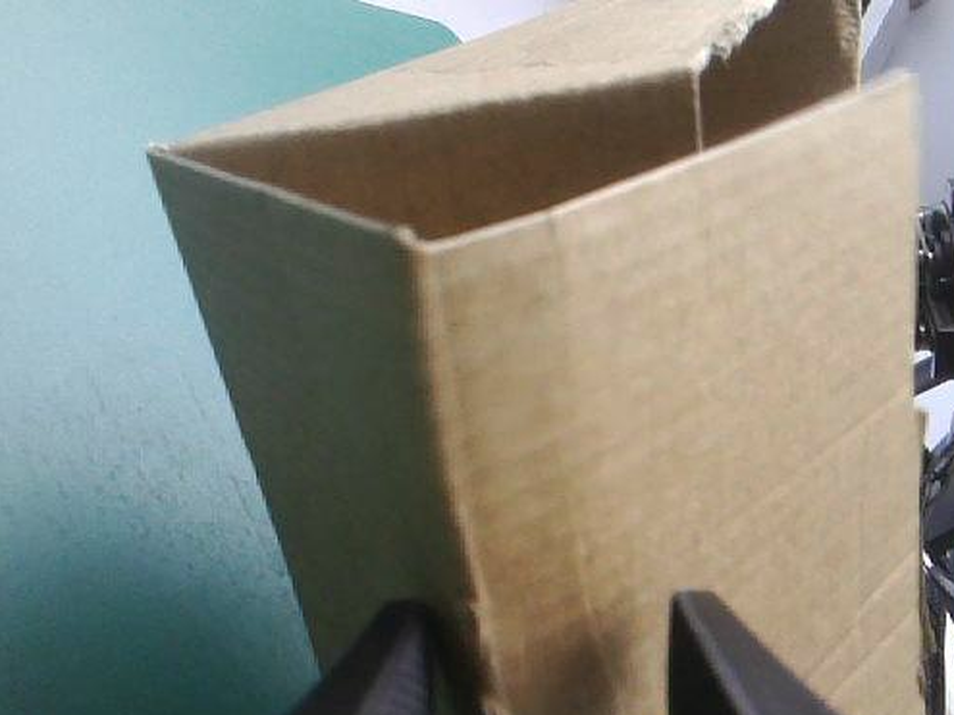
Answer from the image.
How far are the gripper fingertips from the box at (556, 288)? Reply in plain English.
Answer:
Right now, the box is 4.8 cm from the gripper tips.
